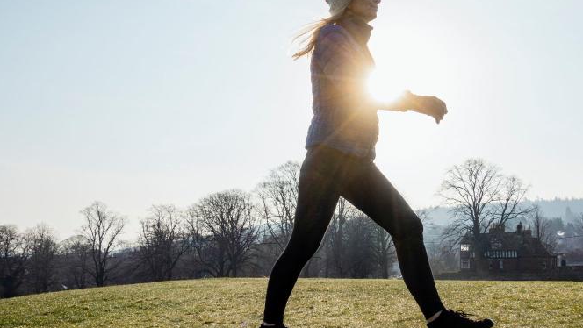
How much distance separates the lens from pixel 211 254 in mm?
64014

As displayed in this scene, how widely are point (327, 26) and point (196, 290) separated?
9.33 meters

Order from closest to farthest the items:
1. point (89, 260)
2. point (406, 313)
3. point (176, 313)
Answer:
point (406, 313) < point (176, 313) < point (89, 260)

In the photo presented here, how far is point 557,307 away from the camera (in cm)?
536

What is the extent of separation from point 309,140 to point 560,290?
230 inches

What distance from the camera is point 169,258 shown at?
61773 mm

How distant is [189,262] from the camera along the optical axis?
6665 cm

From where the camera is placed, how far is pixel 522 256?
201 feet

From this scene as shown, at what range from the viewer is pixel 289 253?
3.78 meters

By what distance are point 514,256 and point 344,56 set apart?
6470cm

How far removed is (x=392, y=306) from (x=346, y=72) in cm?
358

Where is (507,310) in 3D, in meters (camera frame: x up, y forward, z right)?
(-1.52, 5.33, 2.23)

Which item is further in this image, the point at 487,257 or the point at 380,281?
the point at 487,257

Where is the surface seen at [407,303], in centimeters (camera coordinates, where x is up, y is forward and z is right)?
(-175, 644, 145)

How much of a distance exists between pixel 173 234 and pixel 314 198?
213 ft

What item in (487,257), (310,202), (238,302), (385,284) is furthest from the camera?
(487,257)

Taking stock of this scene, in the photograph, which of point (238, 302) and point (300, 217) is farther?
point (238, 302)

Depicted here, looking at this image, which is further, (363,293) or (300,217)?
(363,293)

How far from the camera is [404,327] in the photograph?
4.51 meters

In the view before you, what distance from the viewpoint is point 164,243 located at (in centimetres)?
6433

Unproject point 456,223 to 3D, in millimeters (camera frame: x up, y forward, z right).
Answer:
(-7084, 61720, 19688)

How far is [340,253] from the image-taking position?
58.1 meters

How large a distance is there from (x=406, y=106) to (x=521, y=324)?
7.06 feet
